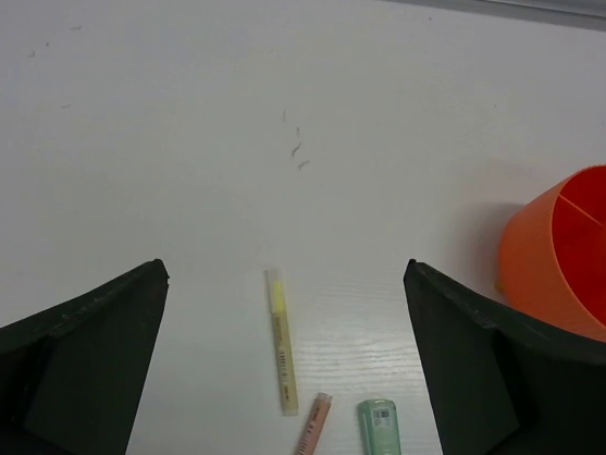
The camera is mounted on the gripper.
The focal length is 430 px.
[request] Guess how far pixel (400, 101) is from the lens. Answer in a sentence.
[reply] In this image, the depth of pixel (400, 101) is roughly 45.7cm.
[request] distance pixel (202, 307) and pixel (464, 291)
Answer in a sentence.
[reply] Pixel (202, 307) and pixel (464, 291) are 27.5cm apart.
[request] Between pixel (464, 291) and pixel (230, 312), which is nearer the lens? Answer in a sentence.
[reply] Of pixel (230, 312) and pixel (464, 291), the lower depth value goes to pixel (464, 291).
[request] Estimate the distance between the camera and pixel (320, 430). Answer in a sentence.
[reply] Pixel (320, 430) has a depth from the camera of 33.1cm.
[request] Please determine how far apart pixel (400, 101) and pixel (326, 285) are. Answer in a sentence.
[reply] A straight line from pixel (400, 101) to pixel (326, 285) would be 22.1cm long.
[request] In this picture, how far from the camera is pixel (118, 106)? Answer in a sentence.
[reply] Seen from the camera, pixel (118, 106) lies at a depth of 40.8cm.
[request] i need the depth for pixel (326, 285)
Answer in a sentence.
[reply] The camera's distance to pixel (326, 285) comes out to 37.4cm.
